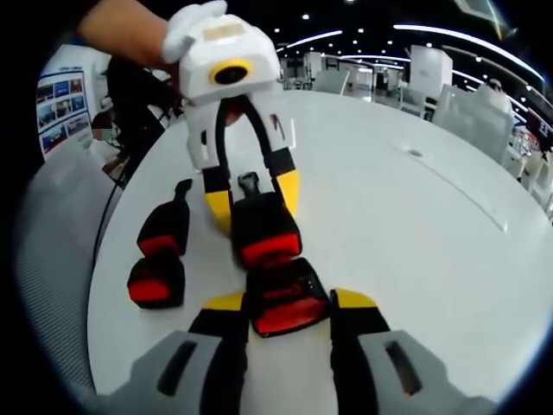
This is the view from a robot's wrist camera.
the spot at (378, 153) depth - 30 centimeters
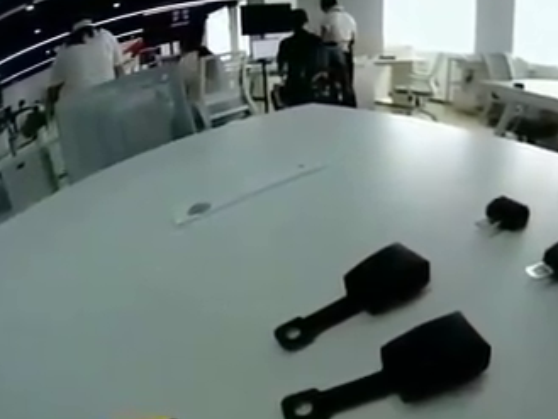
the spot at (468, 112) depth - 378 centimeters
